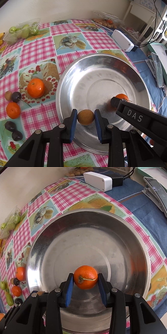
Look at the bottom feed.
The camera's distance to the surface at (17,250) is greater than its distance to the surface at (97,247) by 8cm.
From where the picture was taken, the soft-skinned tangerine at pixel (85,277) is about 10cm away.
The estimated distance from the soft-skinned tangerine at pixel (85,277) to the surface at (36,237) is 13cm.
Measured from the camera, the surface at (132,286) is 10cm away.
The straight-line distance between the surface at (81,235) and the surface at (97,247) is 4cm.
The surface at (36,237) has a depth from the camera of 15cm.
